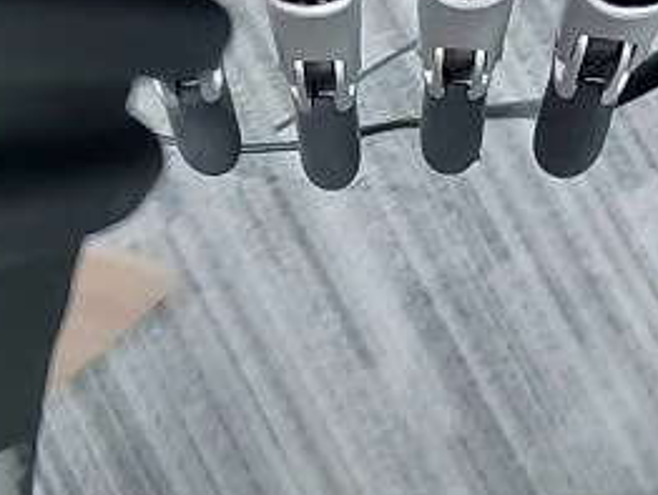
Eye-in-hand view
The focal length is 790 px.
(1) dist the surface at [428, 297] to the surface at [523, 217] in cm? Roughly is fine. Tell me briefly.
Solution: Straight line: 9 cm.
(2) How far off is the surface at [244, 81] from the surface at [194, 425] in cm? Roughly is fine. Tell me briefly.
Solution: My estimate is 27 cm.
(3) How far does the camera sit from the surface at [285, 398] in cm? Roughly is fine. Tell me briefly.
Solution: Roughly 60 cm from the viewpoint.
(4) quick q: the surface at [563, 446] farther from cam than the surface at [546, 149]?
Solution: Yes
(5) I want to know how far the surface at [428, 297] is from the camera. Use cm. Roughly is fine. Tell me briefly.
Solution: It's 59 cm away.
